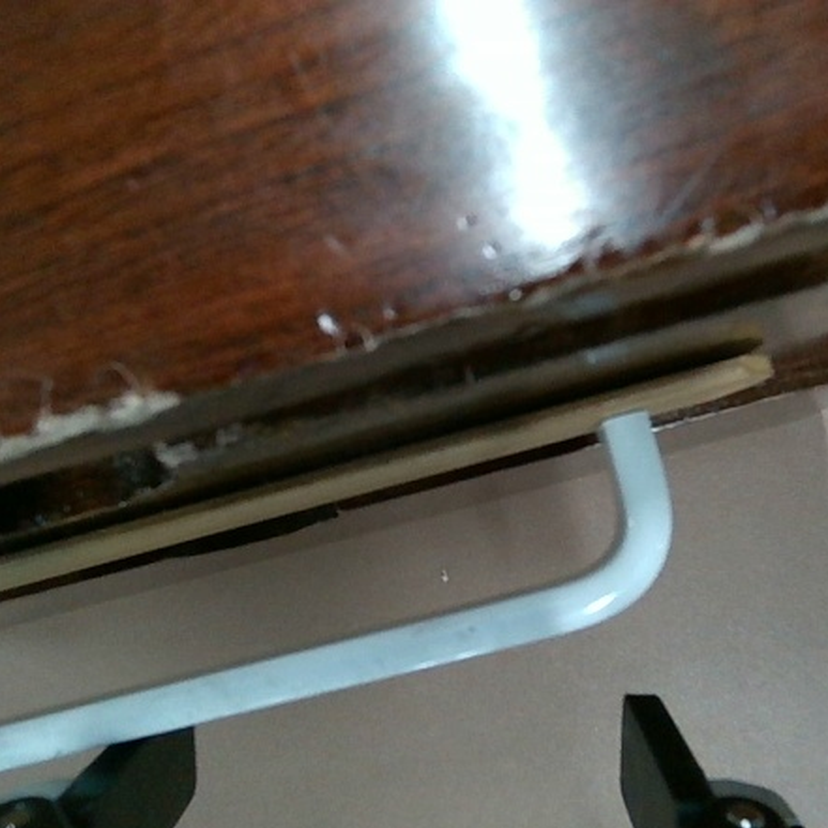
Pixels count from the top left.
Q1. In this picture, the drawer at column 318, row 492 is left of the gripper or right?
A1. Left.

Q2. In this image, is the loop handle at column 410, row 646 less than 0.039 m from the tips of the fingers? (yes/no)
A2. No.

